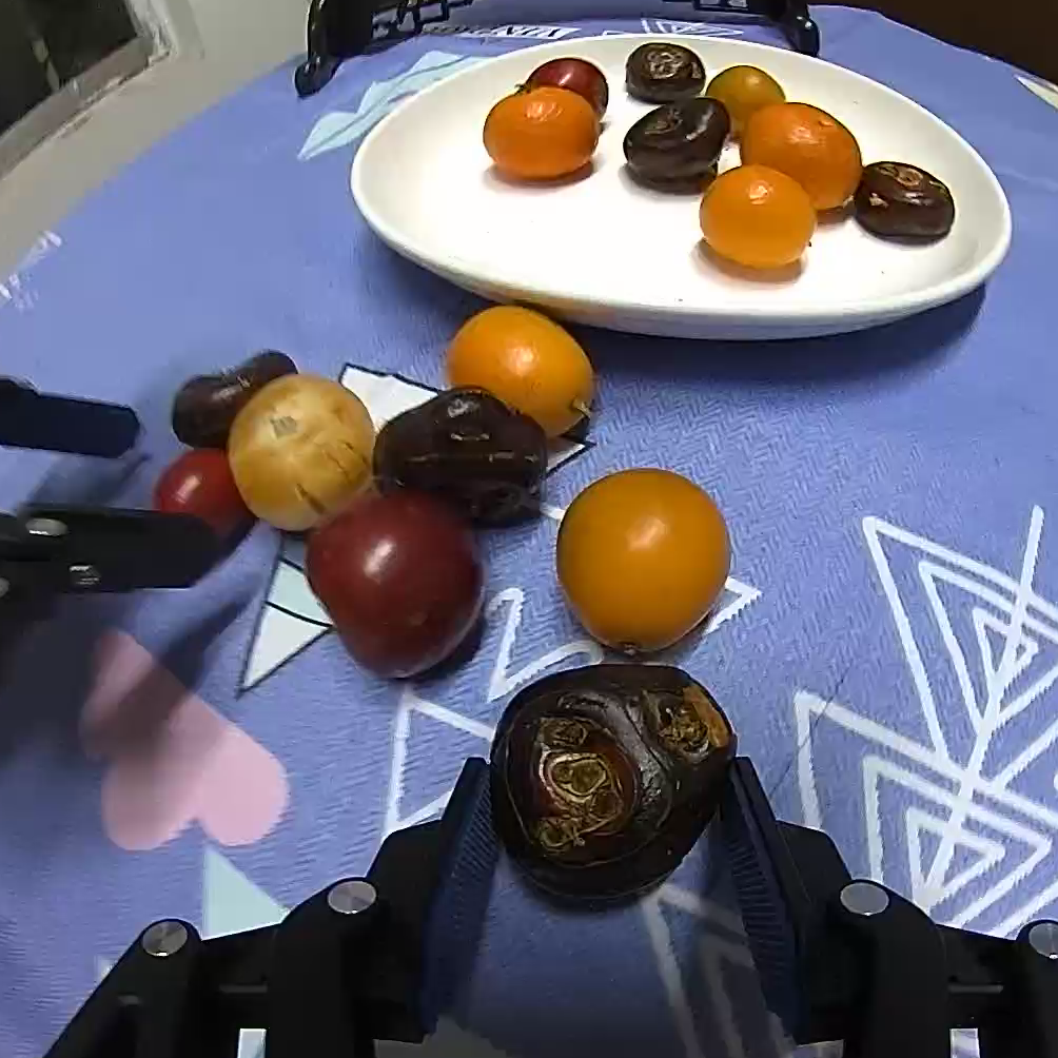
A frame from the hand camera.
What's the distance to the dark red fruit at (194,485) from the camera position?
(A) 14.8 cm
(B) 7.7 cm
A
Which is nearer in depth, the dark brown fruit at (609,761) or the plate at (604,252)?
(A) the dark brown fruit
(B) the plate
A
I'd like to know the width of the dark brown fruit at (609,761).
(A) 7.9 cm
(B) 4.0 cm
B
